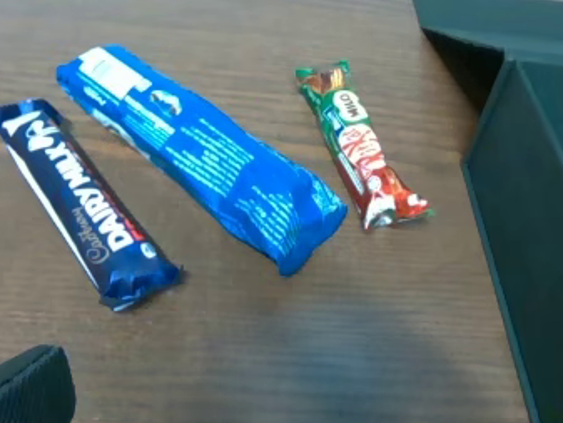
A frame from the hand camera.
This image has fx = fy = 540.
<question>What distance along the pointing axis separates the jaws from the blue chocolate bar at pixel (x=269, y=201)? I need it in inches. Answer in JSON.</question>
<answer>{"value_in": 6.1}</answer>
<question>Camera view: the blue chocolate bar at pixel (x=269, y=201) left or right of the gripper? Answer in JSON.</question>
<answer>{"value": "left"}</answer>
